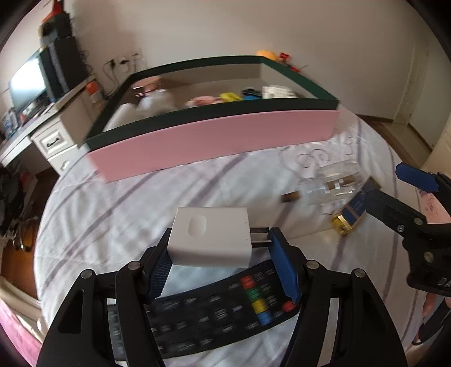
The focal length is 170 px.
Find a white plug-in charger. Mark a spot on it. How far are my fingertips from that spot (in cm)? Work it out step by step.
Where the fingertips would meet: pixel (220, 230), depth: about 13.1 cm
White plug-in charger: pixel (210, 238), depth: about 9.6 cm
Ahead = object depth - fingertip depth = 9.6 - 13.1 = -3.5 cm
Right of the fingertips: about -0.6 cm
Down from the fingertips: about -0.4 cm
Straight-line distance = sqrt(ahead^2 + right^2 + down^2) = sqrt((-3.5)^2 + (-0.6)^2 + (-0.4)^2) = 3.6 cm
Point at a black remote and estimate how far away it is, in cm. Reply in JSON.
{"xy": [220, 313], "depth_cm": 8.1}
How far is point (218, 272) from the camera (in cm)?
10.7
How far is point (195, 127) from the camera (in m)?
0.143
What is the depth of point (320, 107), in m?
0.150
